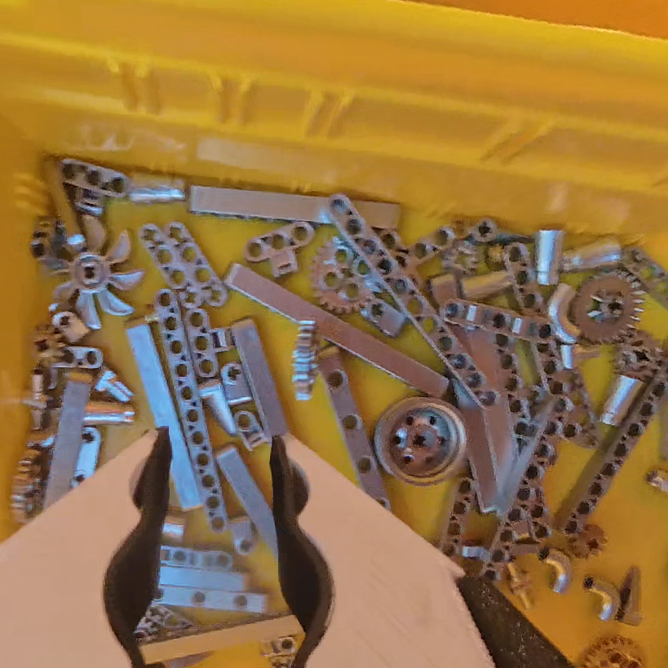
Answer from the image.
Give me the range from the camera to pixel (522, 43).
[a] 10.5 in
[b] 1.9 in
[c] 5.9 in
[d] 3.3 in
c

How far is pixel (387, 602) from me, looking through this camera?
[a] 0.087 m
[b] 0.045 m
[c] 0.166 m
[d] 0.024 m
a

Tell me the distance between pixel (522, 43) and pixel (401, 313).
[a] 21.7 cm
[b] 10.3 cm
b

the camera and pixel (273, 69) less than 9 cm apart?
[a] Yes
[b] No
b

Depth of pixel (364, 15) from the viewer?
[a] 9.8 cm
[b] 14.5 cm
b

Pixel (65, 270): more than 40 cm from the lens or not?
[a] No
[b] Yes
a

